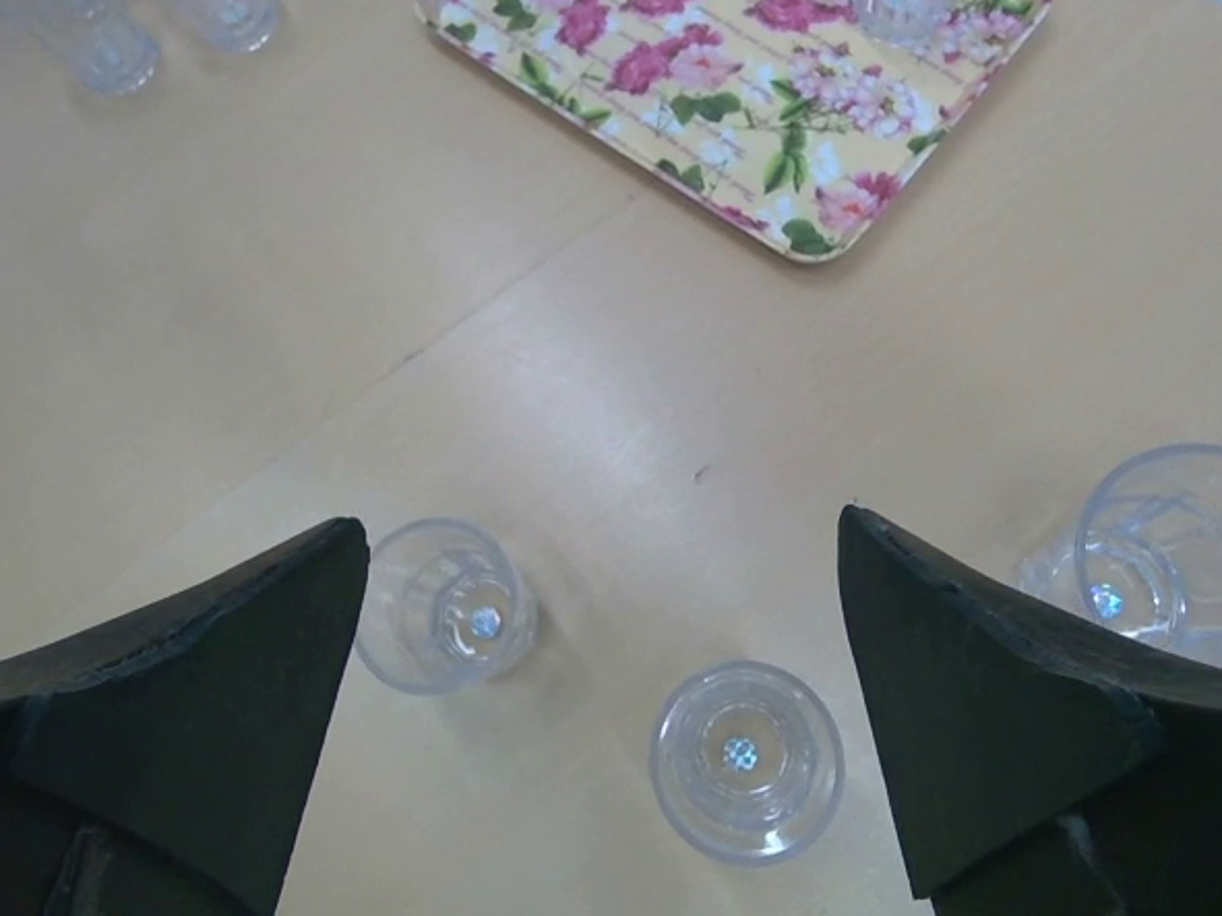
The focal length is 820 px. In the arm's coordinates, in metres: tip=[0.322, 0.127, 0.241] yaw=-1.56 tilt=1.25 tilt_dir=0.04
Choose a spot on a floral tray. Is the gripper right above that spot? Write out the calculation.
Floral tray: at (699, 46)
Where the gripper would land: (668, 654)
Offset right in the image ≈ 0.027 m
Offset up in the image ≈ 0.318 m
Image right, in the arm's axes = (cos(yaw), sin(yaw)) = (cos(-1.56), sin(-1.56)) = (0.011, -1.000)
Image up, in the arm's axes = (-sin(yaw), cos(yaw)) = (1.000, 0.011)
Move = offset right × image right + offset up × image up = 0.027 × (0.011, -1.000) + 0.318 × (1.000, 0.011) = (0.318, -0.024) m
Goal = tip + move = (0.322, 0.127) + (0.318, -0.024) = (0.640, 0.103) m
Length of the move = √(0.318² + (-0.024)²) = 0.319 m
Lined up (within 0.02 m)? 0.319 ≥ 0.02, so no
